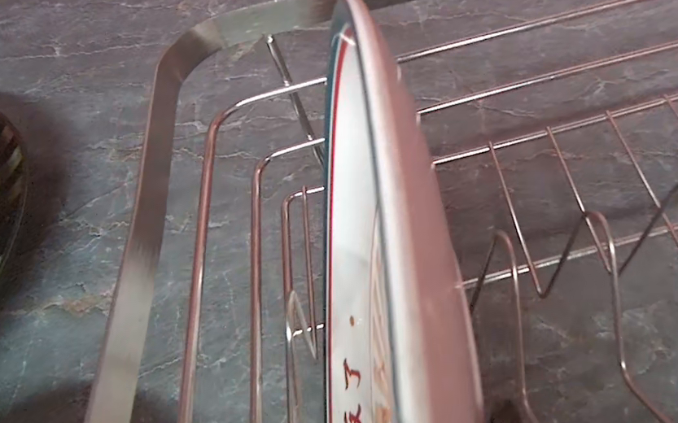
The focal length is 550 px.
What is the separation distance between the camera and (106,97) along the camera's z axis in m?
0.384

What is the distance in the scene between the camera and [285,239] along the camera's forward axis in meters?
0.288

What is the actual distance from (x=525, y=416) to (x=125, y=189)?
240 millimetres

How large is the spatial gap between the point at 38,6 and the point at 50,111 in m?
0.120

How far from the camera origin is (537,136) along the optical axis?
276 mm

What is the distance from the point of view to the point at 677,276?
0.222 metres

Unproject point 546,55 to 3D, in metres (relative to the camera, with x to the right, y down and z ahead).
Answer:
(0.124, -0.087, 0.302)

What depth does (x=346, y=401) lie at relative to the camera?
19.4 centimetres

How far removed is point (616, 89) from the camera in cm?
27.7

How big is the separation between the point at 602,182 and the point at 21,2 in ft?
1.475

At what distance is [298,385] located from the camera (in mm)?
252

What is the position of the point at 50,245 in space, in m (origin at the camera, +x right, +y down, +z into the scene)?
(-0.144, 0.013, 0.331)

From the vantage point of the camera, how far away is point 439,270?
0.078 metres

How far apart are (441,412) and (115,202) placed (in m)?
0.300

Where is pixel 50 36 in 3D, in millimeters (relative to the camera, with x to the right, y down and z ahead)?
(-201, -122, 434)

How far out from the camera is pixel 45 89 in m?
0.403

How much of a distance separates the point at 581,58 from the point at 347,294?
0.662 ft
